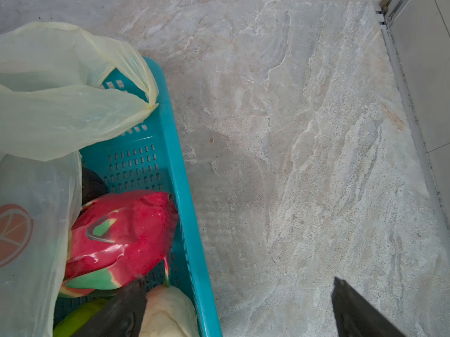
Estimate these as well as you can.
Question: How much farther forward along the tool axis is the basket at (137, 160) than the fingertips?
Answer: Around 0.199 meters

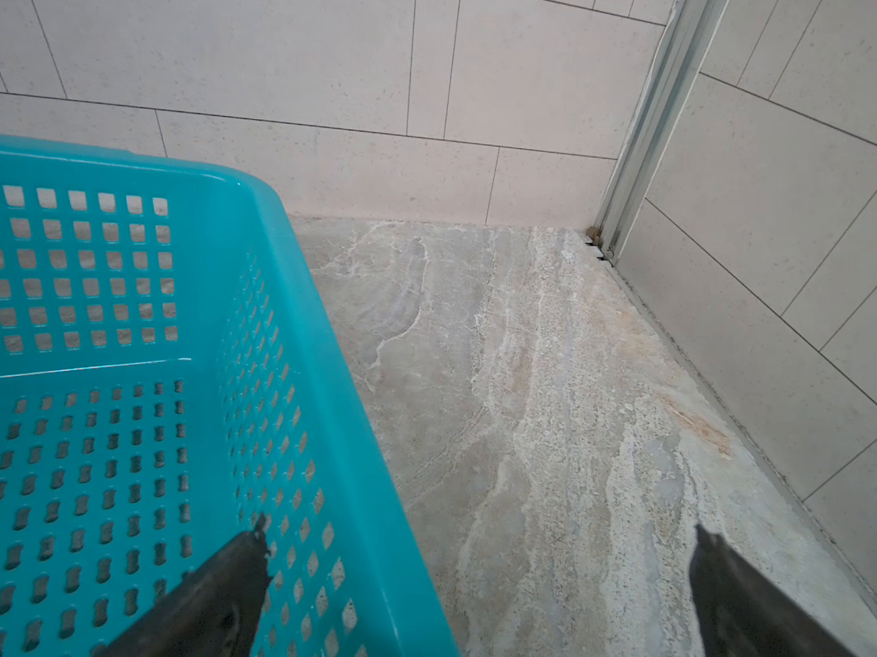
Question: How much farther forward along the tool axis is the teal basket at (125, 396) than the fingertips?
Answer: Around 0.115 meters

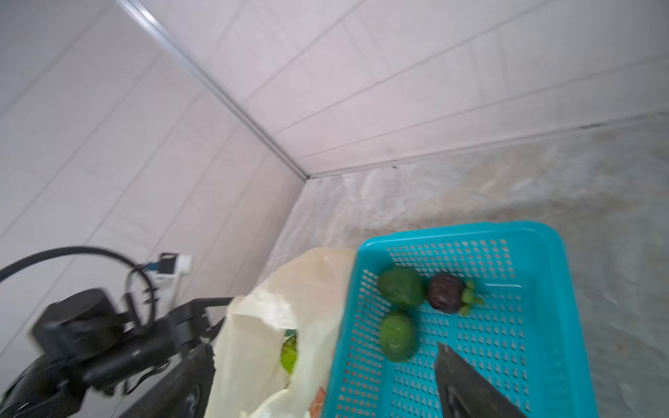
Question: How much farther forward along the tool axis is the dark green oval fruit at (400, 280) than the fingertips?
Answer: Around 0.235 meters

